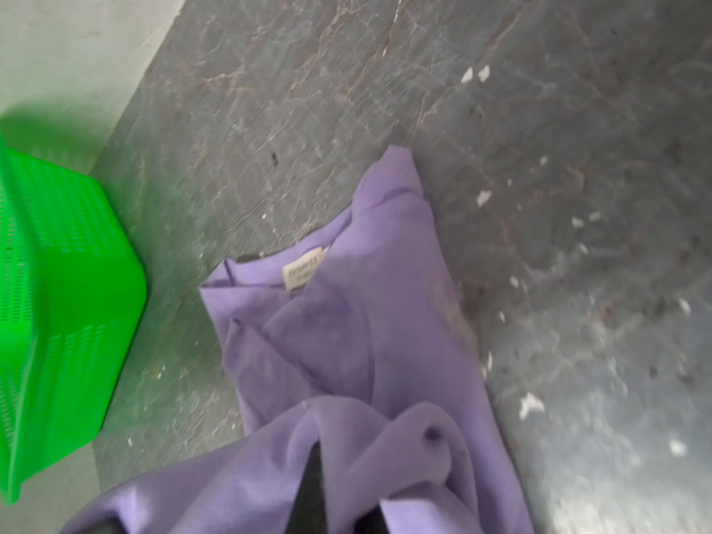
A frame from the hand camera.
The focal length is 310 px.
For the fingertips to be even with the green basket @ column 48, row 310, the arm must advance 0.156 meters.
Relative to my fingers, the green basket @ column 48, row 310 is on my left.
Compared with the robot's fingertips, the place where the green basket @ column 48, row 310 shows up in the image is higher.
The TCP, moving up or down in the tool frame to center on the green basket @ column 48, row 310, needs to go 0.046 meters down.
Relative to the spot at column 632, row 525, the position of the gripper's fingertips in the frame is higher.
